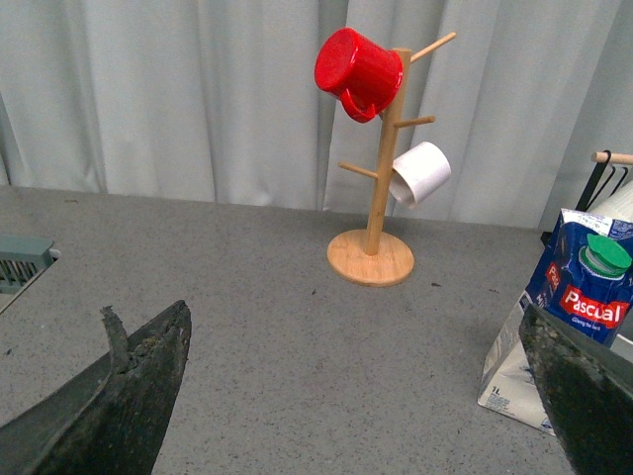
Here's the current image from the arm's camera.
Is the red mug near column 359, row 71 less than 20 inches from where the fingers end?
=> Yep
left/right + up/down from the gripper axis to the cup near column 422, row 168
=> The gripper should go 12.9 centimeters to the right and 10.4 centimeters down.
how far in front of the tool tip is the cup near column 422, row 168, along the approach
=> About 41.2 centimeters, forward only.
